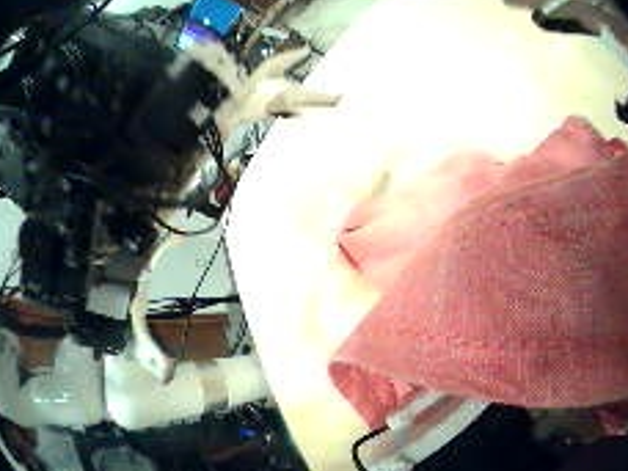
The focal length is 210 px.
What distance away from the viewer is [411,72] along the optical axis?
0.21 m

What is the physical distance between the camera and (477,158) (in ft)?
0.50

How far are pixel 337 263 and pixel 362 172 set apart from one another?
118 mm

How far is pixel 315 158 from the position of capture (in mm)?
320

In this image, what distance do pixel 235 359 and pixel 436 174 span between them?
0.44m

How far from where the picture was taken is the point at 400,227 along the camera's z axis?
0.18 meters

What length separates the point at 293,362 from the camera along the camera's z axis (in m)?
0.28

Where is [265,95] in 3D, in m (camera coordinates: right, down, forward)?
(-0.023, -0.065, 0.084)

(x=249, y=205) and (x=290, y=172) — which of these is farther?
(x=249, y=205)

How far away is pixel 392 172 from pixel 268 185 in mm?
266

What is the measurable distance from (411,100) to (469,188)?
137mm

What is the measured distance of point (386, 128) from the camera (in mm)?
232

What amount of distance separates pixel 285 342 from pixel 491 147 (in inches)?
14.33

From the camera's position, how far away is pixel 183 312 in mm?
359

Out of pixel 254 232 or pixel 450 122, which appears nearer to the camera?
pixel 450 122

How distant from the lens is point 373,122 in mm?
249

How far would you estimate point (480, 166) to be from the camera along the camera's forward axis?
0.488ft

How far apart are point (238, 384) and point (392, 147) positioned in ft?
1.42

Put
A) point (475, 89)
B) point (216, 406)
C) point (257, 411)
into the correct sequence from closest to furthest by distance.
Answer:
point (475, 89), point (216, 406), point (257, 411)

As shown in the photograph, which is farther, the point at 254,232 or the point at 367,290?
the point at 254,232

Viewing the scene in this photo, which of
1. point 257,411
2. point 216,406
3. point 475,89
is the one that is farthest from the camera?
point 257,411

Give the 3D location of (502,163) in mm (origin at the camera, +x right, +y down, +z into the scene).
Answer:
(163, -64, 133)

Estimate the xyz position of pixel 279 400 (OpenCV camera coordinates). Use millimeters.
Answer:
(-62, 282, 291)
